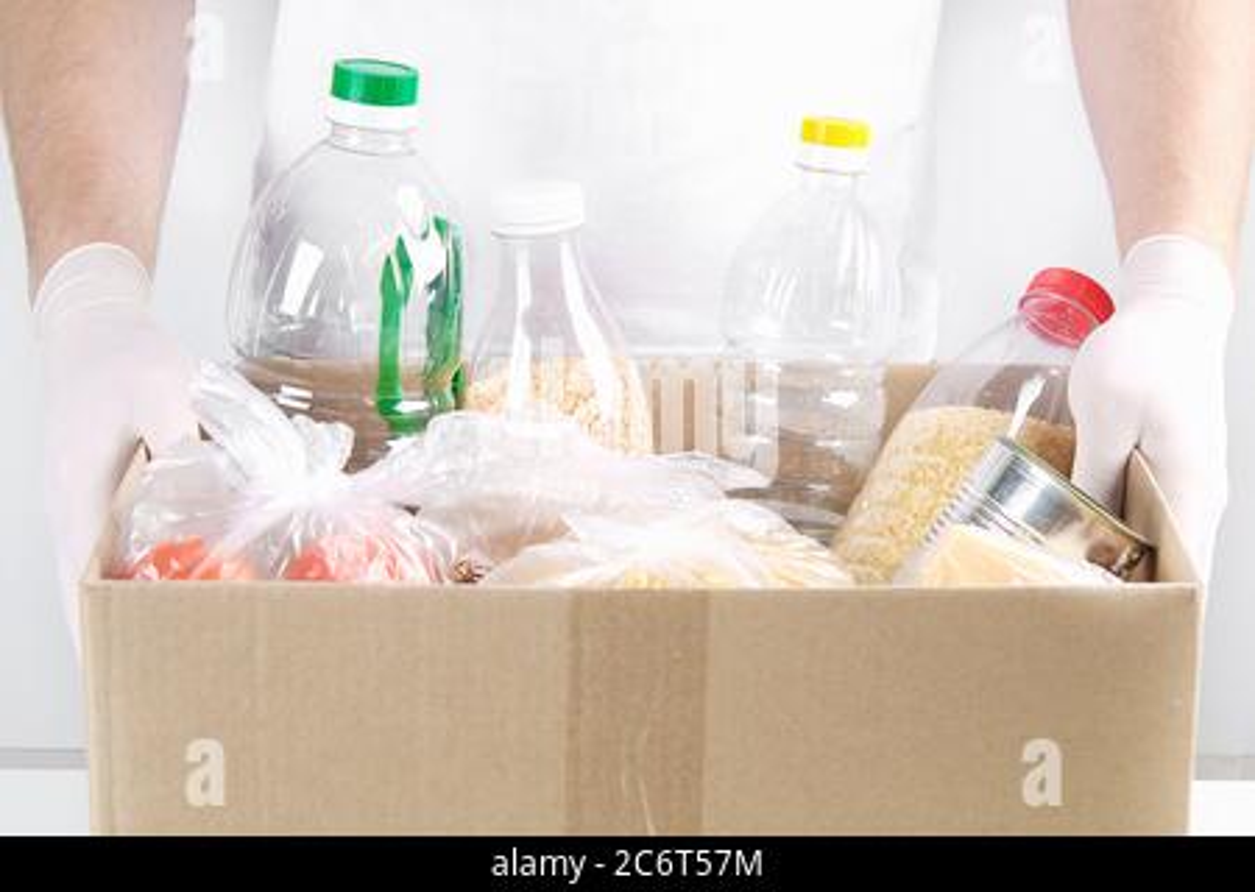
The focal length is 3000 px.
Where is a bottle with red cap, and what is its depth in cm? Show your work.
Pixel: (974, 419)
Edges: (846, 561), (1097, 282)
Apparent size = √((1097 - 846)² + (561 - 282)²) = 375 px
Real size ≈ 15.4 cm
Distance from the camera = focal length · real size / apparent size = 3000 · 15.4 / 375 = 123.2 cm
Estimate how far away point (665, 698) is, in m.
1.006
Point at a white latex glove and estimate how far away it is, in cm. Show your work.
Pixel: (101, 394)
Edges: (76, 631), (115, 246)
Apparent size = √((115 - 76)² + (631 - 246)²) = 387 px
Real size ≈ 15.7 cm
Distance from the camera = focal length · real size / apparent size = 3000 · 15.7 / 387 = 121.7 cm
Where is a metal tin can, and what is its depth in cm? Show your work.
Pixel: (1041, 511)
Edges: (966, 480), (1147, 553)
Apparent size = √((1147 - 966)² + (553 - 480)²) = 195 px
Real size ≈ 7.1 cm
Distance from the camera = focal length · real size / apparent size = 3000 · 7.1 / 195 = 109.2 cm
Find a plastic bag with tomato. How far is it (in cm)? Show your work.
Pixel: (274, 503)
Edges: (140, 483), (453, 539)
Apparent size = √((453 - 140)² + (539 - 483)²) = 318 px
Real size ≈ 11.5 cm
Distance from the camera = focal length · real size / apparent size = 3000 · 11.5 / 318 = 108.5 cm
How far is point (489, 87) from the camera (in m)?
1.589
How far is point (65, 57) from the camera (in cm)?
148.6
